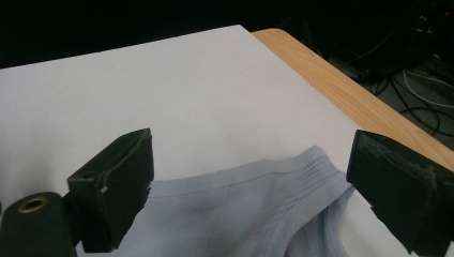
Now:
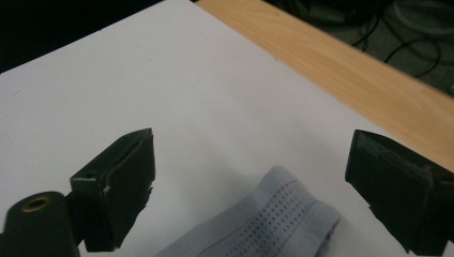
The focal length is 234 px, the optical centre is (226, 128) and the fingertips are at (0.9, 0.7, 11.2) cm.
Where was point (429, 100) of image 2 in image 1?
[421, 138]
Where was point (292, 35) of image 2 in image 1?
[322, 73]
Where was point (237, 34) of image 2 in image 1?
[281, 62]
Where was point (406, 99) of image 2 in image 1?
[403, 134]
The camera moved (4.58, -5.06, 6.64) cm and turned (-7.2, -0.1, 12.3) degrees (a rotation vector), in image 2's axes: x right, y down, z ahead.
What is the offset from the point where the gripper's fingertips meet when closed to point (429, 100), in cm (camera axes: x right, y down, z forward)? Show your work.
Same point in image 1: (421, 138)
Lens distortion: small
With the camera's turn undone = (421, 138) rotated by (7.2, 0.1, -12.3) degrees = (419, 66)
Shift in y = 66 - 100 = -34 px
Pixels from centre = 66 - 128 = -62 px
Depth = (focal length · move down - pixels from centre · move ahead) / shift = (234 · (-5.06) - (-62) · 6.64) / (-34) = (-1184.04 - (-411.68)) / (-34) = -772.36 / (-34) = 22.7 cm
Right of the camera ≈ 20.0 cm
Down from the camera ≈ -2.7 cm
Offset = (right, down, depth) - fingertips = (20.0, -2.7, 22.7) - (0.9, 0.7, 11.2) = (19.1, -3.4, 11.5) cm
Is that point where the fingertips would close? no
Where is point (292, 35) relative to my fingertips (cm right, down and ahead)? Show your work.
Same point in image 1: (322, 73)
Lens distortion: small
With the camera's turn undone = (322, 73) rotated by (7.2, 0.1, -12.3) degrees = (309, 21)
Shift in x = 309 - 292 = 17 px
Pixels from centre = 309 - 226 = 83 px
Depth = (focal length · move right - pixels from centre · move ahead) / shift = (234 · 4.58 - 83 · 6.64) / 17 = (1071.72 - 551.12) / 17 = 520.6 / 17 = 30.6 cm
Right of the camera = (x - centre x) · depth / focal length = (292 - 226) · 30.6 / 234 = 8.6 cm
Down from the camera = (y - centre y) · depth / focal length = (35 - 128) · 30.6 / 234 = -12.2 cm
Offset = (right, down, depth) - fingertips = (8.6, -12.2, 30.6) - (0.9, 0.7, 11.2) = (7.7, -12.9, 19.4) cm
Is that point where the fingertips would close? no
